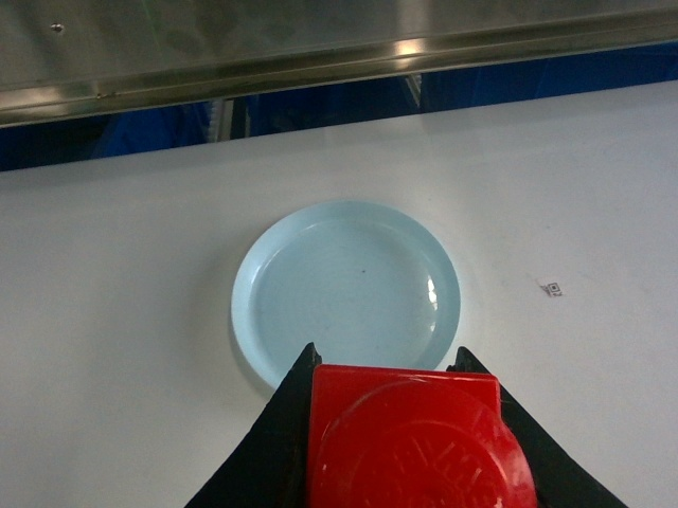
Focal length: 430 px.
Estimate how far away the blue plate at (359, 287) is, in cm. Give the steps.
Physical size ~ 18.3 cm
Opposite edges: (232, 303), (455, 276)
Apparent size = sqrt((455 - 232)**2 + (303 - 276)**2) = 225 px
Distance = focal length * physical size / apparent size = 430 * 18.3 / 225 = 35.0 cm
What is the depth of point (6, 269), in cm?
38.6
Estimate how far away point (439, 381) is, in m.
0.070
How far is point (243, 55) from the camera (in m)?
0.344
